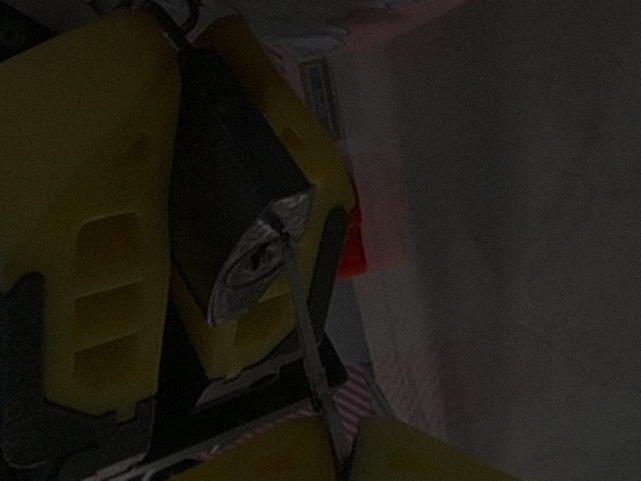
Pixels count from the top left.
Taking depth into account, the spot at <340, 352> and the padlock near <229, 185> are 66 cm apart.
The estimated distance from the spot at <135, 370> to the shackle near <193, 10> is 6 cm.
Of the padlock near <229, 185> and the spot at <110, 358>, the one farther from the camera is the spot at <110, 358>.
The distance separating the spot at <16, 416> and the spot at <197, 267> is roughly 4 cm.
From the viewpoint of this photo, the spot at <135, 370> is 13 cm away.
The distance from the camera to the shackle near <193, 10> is 11 cm.
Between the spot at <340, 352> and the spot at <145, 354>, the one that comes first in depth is the spot at <145, 354>.
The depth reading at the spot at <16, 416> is 12 cm.
